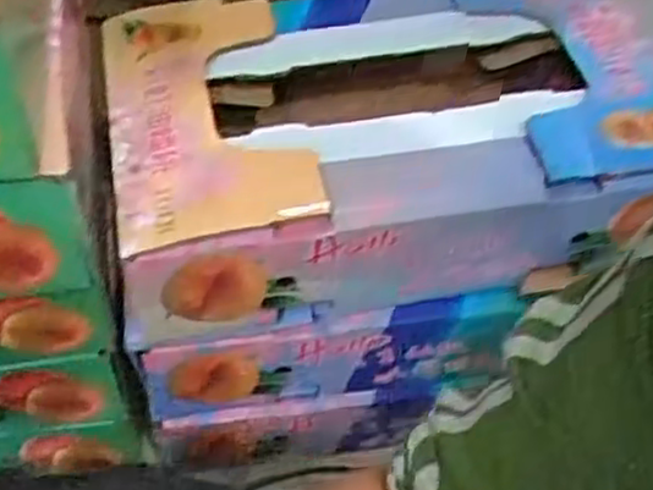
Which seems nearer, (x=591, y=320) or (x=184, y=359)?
(x=591, y=320)

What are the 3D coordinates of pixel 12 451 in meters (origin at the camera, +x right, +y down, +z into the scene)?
(-0.250, 0.165, 0.708)

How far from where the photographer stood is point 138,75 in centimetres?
65.3

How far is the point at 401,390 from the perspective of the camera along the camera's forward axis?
0.716 m

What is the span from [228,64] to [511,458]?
14.97 inches

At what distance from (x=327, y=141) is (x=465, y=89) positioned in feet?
0.513

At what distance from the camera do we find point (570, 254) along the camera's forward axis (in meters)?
0.624

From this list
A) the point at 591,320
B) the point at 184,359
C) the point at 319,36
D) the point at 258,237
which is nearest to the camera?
the point at 591,320

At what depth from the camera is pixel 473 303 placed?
647 mm

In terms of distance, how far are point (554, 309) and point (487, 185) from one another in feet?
0.645

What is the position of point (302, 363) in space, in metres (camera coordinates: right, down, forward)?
(-0.018, 0.087, 0.663)

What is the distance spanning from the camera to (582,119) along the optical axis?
60.4 centimetres

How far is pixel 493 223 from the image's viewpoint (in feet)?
1.921

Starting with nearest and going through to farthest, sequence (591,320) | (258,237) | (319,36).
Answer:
(591,320) < (258,237) < (319,36)

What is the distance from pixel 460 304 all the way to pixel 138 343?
227 mm

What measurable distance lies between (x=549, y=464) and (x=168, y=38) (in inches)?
17.15

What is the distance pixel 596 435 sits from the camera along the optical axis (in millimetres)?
390

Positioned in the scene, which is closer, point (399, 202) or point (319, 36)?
point (399, 202)

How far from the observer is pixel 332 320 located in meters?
0.633

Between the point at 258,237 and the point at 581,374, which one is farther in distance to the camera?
the point at 258,237

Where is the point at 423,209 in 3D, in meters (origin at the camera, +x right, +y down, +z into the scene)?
(0.061, -0.023, 0.573)

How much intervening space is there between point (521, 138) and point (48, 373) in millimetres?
360

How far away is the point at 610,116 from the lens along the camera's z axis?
1.967 ft
